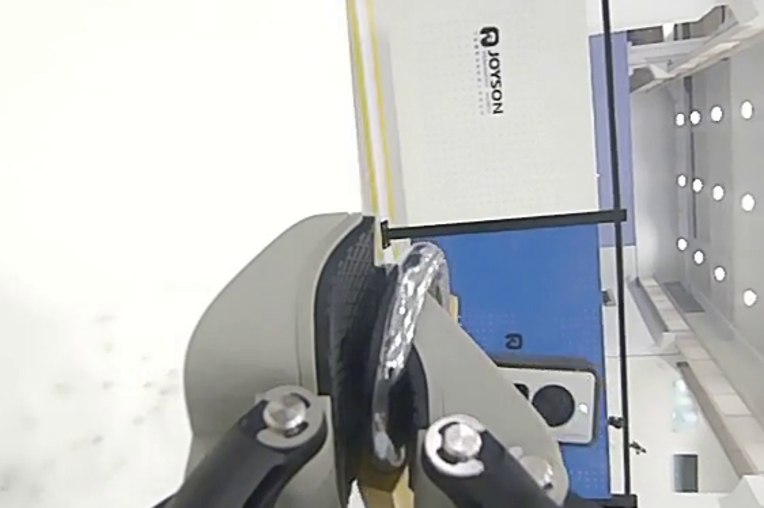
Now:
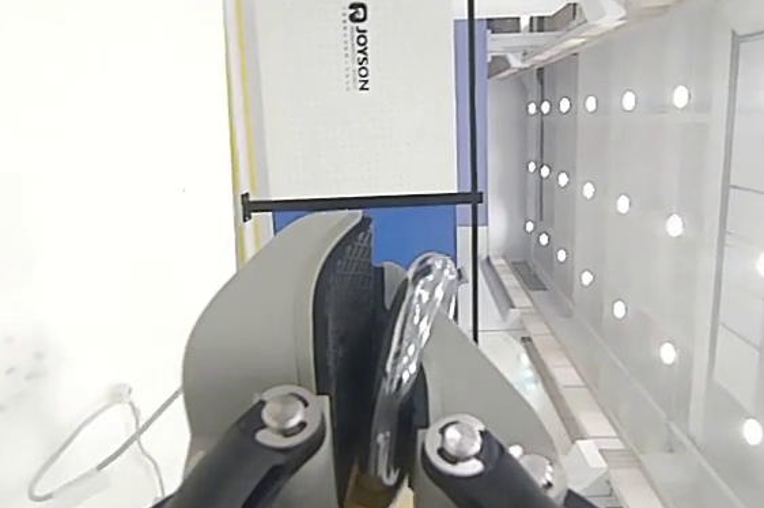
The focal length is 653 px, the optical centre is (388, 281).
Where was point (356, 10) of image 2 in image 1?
[488, 34]
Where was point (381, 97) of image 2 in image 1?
[516, 118]
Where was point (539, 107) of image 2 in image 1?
[687, 118]
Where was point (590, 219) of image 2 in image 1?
[751, 234]
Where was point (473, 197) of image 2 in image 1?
[616, 215]
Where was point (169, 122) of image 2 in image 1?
[296, 152]
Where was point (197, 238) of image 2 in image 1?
hidden
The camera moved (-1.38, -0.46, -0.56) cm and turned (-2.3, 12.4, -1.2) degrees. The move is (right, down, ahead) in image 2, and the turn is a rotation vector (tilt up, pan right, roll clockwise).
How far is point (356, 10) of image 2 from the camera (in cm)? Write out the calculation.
In image 1: (488, 34)
Lens distortion: small
Without the rotation = (488, 34) rotated by (2.3, -12.4, 1.2) degrees = (352, 7)
Disparity in x = 352 - 356 = -4 px, too small to triangulate
Depth by eye ~ 292.2 cm
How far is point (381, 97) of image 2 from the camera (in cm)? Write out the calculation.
In image 1: (516, 118)
Lens distortion: small
Without the rotation = (516, 118) rotated by (2.3, -12.4, 1.2) degrees = (377, 94)
Disparity in x = 377 - 381 = -4 px, too small to triangulate
Depth by eye ~ 302.5 cm
